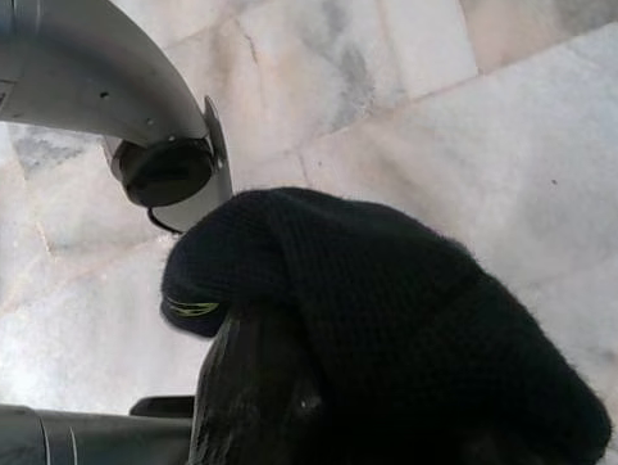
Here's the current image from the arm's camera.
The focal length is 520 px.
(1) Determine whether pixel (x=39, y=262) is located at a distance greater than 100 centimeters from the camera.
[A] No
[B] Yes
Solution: [A]
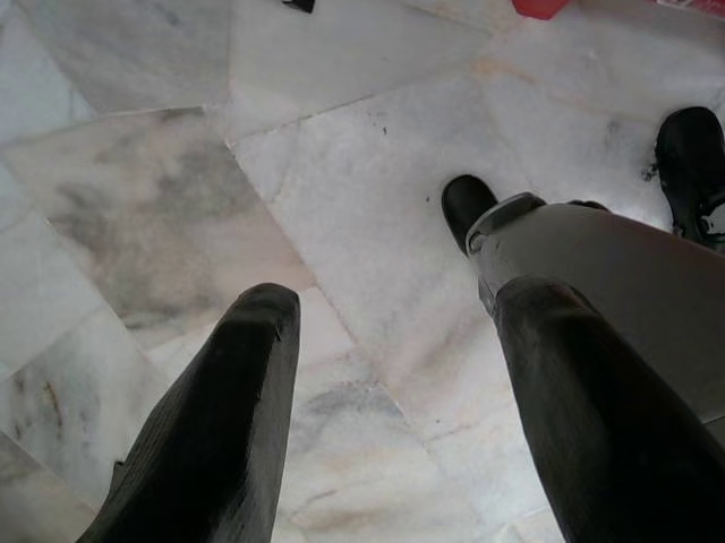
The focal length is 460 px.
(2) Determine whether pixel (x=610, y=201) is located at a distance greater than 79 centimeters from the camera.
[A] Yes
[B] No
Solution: [B]
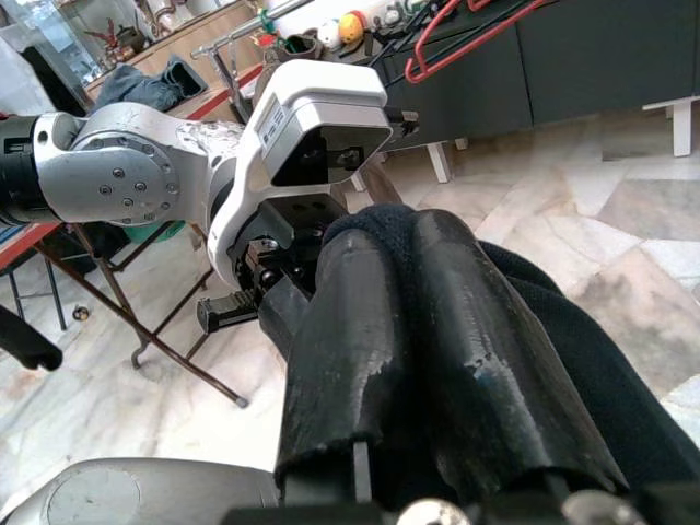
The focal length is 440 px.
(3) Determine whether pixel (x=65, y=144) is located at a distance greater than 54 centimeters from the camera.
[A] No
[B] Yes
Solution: [A]
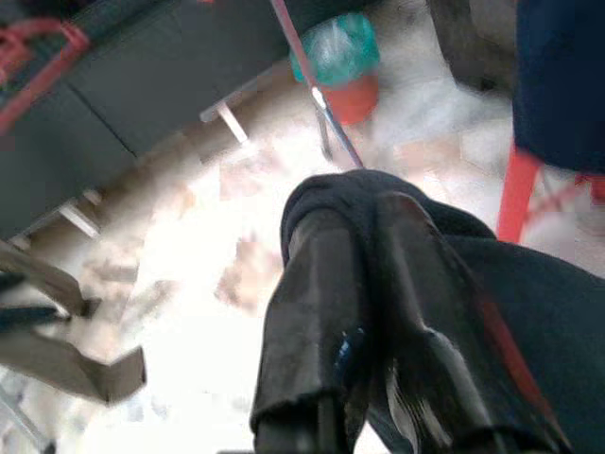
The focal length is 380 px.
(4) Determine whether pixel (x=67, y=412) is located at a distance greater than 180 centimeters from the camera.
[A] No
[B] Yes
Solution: [A]
